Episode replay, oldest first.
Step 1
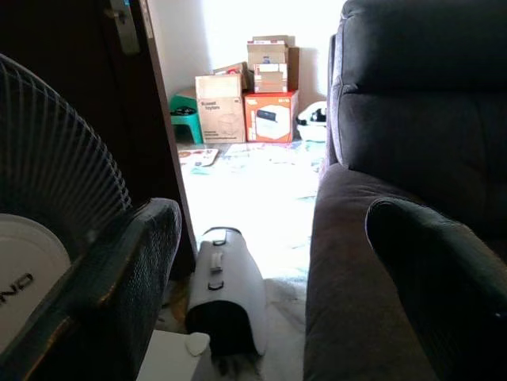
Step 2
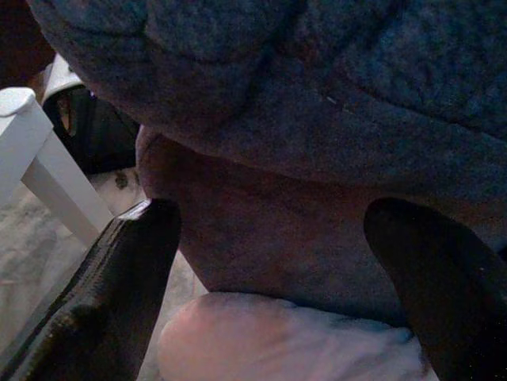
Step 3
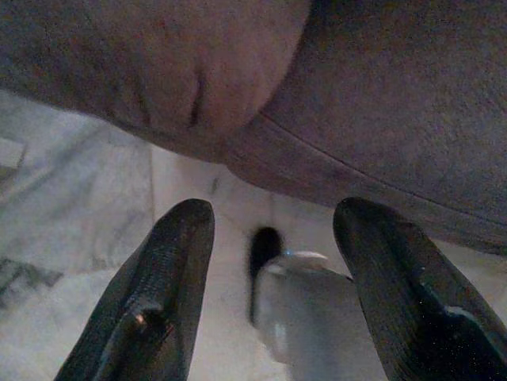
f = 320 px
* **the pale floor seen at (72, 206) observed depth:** 65.5 cm
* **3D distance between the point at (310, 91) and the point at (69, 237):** 61.8 cm
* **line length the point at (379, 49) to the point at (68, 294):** 69.7 cm
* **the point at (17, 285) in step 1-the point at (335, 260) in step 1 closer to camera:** the point at (17, 285) in step 1
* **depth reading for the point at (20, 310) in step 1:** 20.6 cm
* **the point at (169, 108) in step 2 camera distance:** 6.9 cm
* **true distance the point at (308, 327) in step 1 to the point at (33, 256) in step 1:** 32.5 cm
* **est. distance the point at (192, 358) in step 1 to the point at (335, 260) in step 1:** 34.1 cm
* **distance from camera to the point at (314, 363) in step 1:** 35.5 cm
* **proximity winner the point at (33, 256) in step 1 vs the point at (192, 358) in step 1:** the point at (33, 256) in step 1
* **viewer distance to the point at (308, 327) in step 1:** 41.4 cm
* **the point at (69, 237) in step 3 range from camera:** 65.1 cm
